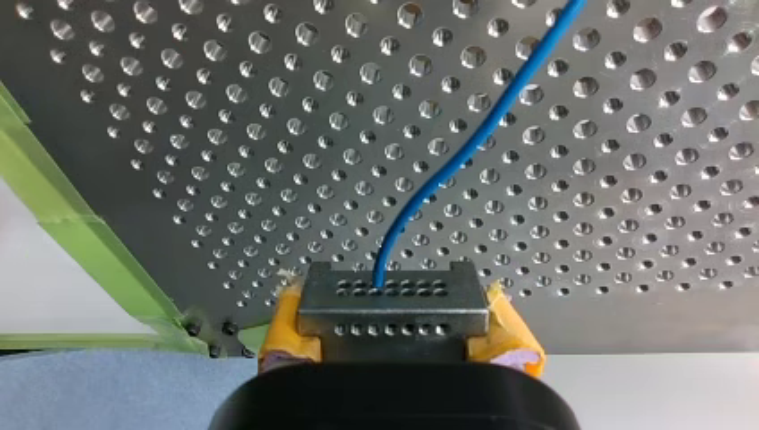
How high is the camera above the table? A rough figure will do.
7 inches
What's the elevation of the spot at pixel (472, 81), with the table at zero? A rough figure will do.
0 inches
